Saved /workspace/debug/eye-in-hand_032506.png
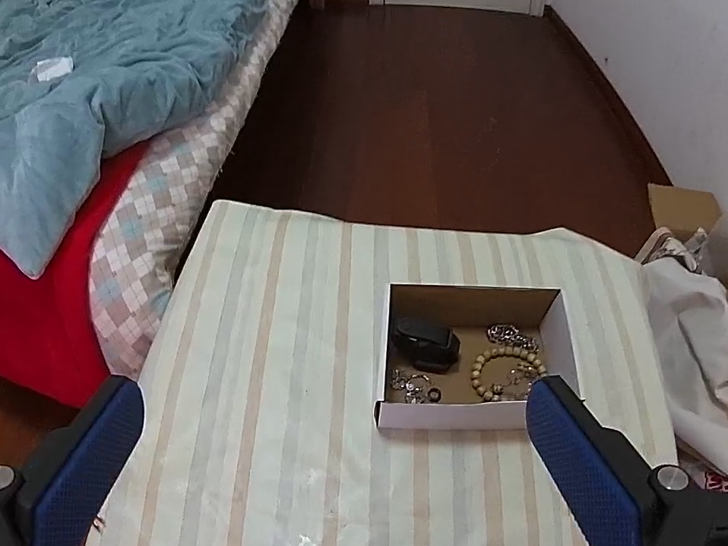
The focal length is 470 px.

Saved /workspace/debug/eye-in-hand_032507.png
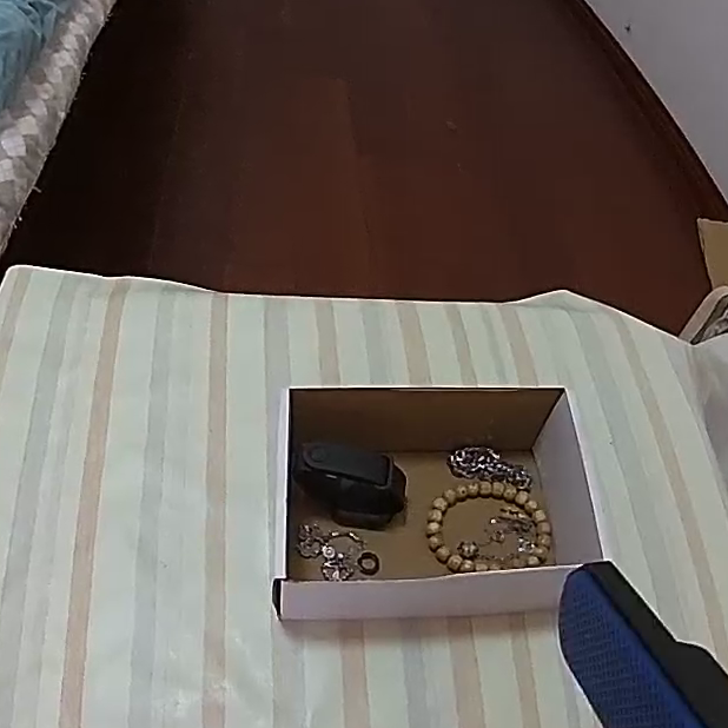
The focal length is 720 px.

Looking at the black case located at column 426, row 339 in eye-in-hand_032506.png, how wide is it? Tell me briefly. My estimate is 6.6 cm.
